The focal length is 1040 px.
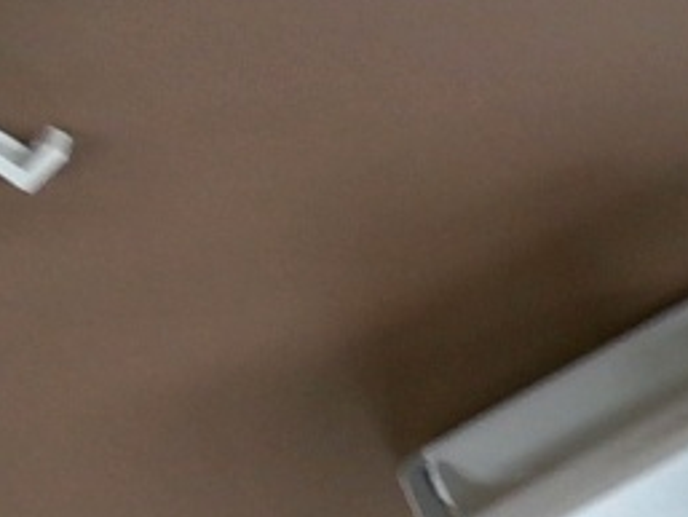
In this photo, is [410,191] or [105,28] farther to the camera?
[410,191]

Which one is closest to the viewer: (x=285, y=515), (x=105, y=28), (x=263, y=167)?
(x=105, y=28)

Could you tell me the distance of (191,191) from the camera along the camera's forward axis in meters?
0.504

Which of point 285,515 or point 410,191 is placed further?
point 285,515

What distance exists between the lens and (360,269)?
544 millimetres

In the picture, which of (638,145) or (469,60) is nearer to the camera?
(469,60)

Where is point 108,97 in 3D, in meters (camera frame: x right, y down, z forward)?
(-0.108, -0.074, 0.476)

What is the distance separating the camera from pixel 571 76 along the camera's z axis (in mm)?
528

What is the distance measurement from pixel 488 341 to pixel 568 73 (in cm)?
15.5

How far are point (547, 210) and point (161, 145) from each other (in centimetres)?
20.8

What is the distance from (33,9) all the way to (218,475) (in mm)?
269

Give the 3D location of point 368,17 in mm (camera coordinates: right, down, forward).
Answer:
(12, -114, 490)

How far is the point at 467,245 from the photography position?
55.4cm

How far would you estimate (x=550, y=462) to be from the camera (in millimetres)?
590

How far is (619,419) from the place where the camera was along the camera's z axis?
0.589 m

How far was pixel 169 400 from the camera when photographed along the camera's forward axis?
0.549m

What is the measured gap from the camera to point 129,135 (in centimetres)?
48.5

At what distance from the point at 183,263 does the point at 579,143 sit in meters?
0.215

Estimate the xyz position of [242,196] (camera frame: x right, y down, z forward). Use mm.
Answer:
(-50, -30, 511)

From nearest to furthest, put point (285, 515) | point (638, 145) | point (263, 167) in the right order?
point (263, 167)
point (638, 145)
point (285, 515)

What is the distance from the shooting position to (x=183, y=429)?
0.558 m

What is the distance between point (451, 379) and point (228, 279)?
0.145m

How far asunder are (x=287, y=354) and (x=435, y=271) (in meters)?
0.090
